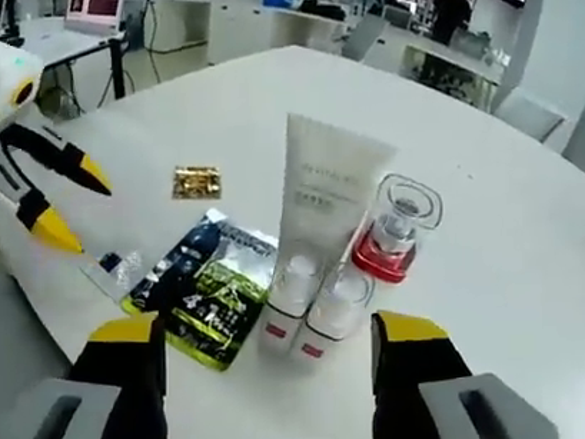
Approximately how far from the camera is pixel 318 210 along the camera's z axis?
7.10 inches

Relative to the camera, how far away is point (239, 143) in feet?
1.562

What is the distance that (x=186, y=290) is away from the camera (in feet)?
0.892

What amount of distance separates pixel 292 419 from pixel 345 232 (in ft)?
0.517

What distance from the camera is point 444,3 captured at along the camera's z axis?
2.737 m

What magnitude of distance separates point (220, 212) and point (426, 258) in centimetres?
26.1

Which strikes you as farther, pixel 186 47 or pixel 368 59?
pixel 186 47

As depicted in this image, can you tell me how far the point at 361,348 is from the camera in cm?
26.0

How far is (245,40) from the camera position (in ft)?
7.835

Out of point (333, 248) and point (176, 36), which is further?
point (176, 36)

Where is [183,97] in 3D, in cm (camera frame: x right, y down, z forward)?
(-23.1, -25.6, 57.8)

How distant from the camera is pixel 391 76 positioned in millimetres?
940

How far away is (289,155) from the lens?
17.0 centimetres

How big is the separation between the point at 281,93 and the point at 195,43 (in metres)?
3.431

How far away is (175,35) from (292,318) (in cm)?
384.0

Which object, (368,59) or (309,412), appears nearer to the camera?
(309,412)

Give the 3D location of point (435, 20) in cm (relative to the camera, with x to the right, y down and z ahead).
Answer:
(183.2, -235.7, 283.1)

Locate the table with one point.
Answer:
[558, 255]
